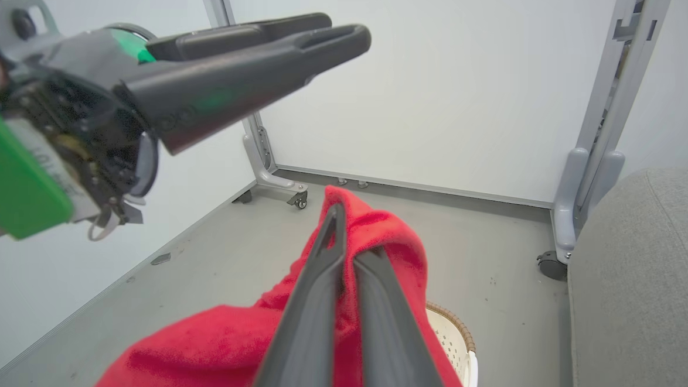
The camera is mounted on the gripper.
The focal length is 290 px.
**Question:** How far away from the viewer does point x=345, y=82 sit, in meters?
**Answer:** Close to 0.825 m.

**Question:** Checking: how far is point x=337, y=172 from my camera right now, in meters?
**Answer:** 1.017 m, roughly.

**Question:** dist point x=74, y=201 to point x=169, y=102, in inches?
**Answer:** It's about 1.7 in.

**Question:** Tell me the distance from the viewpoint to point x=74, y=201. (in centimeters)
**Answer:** Point x=74, y=201 sits about 8.8 cm away.

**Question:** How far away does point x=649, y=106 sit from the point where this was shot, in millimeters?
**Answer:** The camera is 554 mm from point x=649, y=106.

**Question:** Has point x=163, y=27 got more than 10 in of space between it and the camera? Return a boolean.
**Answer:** True

